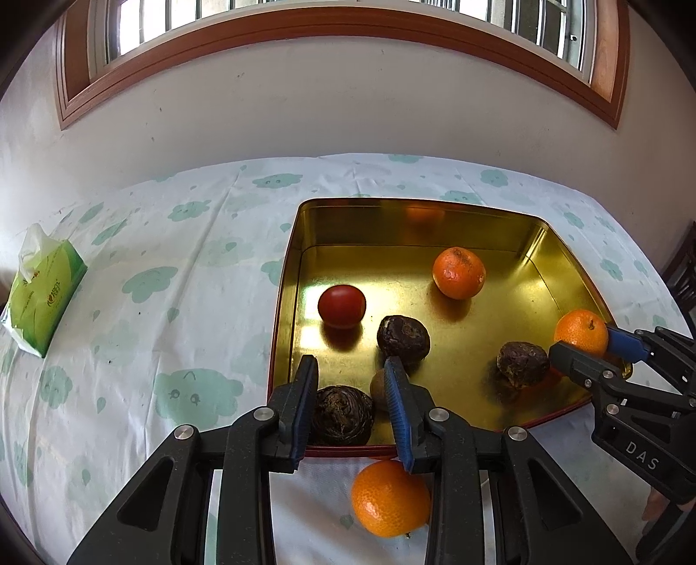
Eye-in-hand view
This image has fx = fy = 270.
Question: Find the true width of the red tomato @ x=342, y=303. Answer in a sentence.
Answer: I'd estimate 30 millimetres.

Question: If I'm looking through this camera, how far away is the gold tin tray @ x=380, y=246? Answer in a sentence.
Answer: It's about 237 millimetres away.

